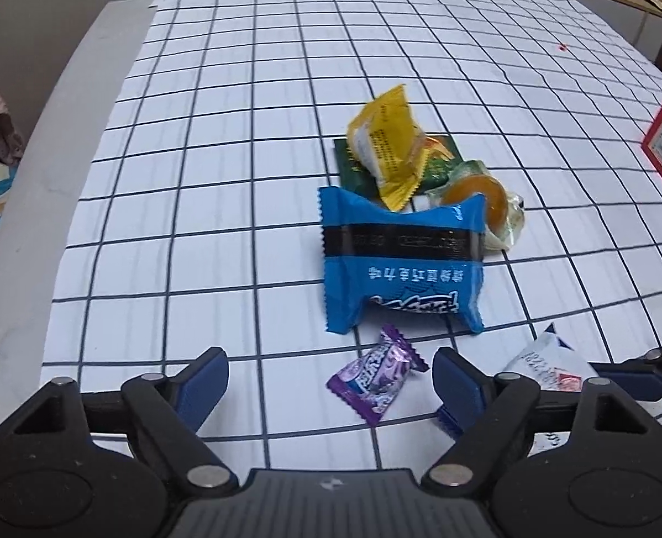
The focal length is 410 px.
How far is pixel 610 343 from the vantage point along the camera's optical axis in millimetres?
196

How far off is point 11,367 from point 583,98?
20.30 inches

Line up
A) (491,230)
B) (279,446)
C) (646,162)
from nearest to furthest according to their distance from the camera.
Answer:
(279,446)
(491,230)
(646,162)

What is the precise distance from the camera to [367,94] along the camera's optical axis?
0.305 metres

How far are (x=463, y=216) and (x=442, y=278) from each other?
0.032m

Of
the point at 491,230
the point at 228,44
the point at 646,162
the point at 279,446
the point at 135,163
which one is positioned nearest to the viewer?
the point at 279,446

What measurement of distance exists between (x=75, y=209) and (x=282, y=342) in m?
0.168

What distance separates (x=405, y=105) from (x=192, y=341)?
0.528 ft

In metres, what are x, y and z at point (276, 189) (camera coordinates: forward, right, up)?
(0.246, -0.033, 0.048)

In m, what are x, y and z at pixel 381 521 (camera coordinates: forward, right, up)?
(0.051, 0.007, -0.036)

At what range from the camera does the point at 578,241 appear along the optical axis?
235mm

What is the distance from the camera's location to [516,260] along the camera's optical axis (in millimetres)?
224

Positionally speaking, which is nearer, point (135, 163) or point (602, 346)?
point (602, 346)

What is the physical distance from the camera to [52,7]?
2.051 ft

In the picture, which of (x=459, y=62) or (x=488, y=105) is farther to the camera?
(x=459, y=62)

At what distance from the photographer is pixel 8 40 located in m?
0.639

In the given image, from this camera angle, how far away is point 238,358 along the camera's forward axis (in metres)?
0.189

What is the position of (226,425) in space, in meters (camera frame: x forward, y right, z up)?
(0.170, -0.046, -0.070)

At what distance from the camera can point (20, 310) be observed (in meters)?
0.193

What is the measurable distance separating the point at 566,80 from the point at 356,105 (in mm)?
247

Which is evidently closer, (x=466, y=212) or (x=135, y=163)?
(x=466, y=212)

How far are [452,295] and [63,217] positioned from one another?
9.46 inches

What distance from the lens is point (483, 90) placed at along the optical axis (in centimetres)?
32.1
